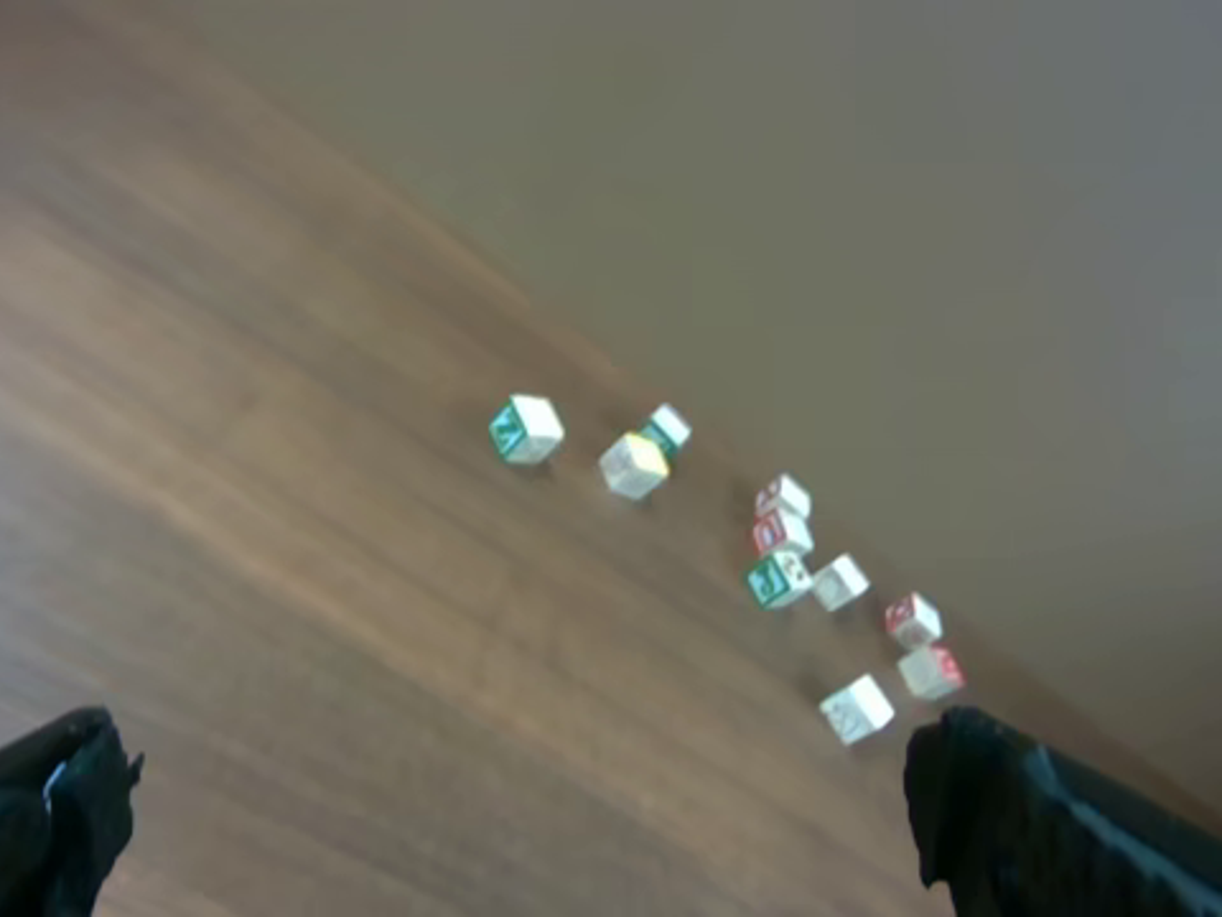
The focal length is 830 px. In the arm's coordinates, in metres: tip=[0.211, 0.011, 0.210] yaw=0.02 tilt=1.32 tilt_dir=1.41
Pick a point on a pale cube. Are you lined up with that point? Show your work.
Pale cube: pixel (525, 429)
Going straight down, the gripper lands: below the image
Error right in the image ≈ 0.132 m
Error up in the image ≈ 0.323 m
Image right, in the arm's axes = (cos(yaw), sin(yaw)) = (cos(0.02), sin(0.02)) = (1.000, 0.020)
Image up, in the arm's axes = (-sin(yaw), cos(yaw)) = (-0.020, 1.000)
Move = error right · image right + error up · image up = 0.132 · (1.000, 0.020) + 0.323 · (-0.020, 1.000) = (0.126, 0.326) m
Goal = tip + move = (0.211, 0.011) + (0.126, 0.326) = (0.337, 0.337) m
Length of the move = √(0.126² + 0.326²) = 0.350 m
Lined up (within 0.02 m)? 0.350 ≥ 0.02, so no
